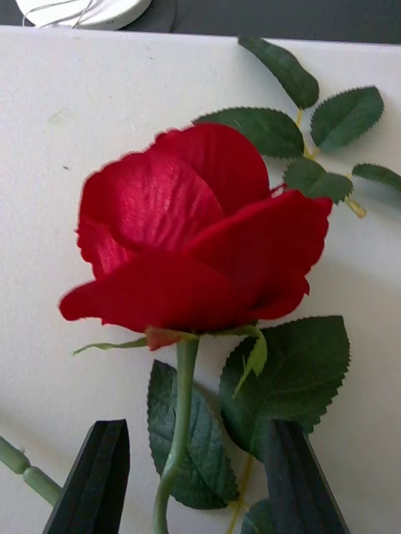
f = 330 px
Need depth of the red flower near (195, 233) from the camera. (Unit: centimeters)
Estimated at 8.8 cm.
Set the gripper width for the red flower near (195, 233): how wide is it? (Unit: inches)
It measures about 3.1 in.
